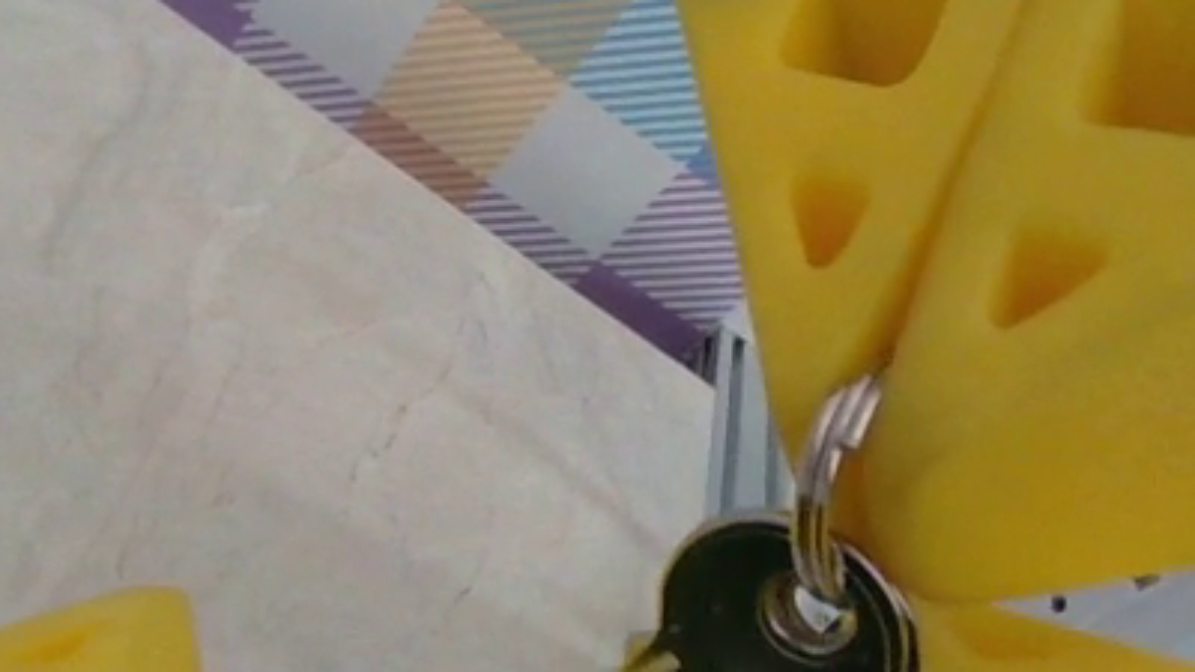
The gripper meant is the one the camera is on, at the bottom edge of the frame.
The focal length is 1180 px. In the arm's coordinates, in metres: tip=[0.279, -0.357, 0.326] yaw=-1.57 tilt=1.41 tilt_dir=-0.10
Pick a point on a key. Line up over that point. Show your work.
Key: at (766, 643)
Spot straight below the gripper: (518, 647)
Error right in the picture ≈ 0.000 m
Error up in the picture ≈ -0.014 m
Picture right, in the arm's axes = (cos(yaw), sin(yaw)) = (cos(-1.57), sin(-1.57)) = (0.001, -1.000)
Picture up, in the arm's axes = (-sin(yaw), cos(yaw)) = (1.000, 0.001)
Move = error right · picture right + error up · picture up = 0.000 · (0.001, -1.000) + (-0.014) · (1.000, 0.001) = (-0.014, 0.000) m
Target = tip + move = (0.279, -0.357) + (-0.014, 0.000) = (0.265, -0.357) m
Distance to move = √((-0.014)² + 0.000²) = 0.014 m
Lined up already (within 0.02 m)? 0.014 < 0.02, so yes
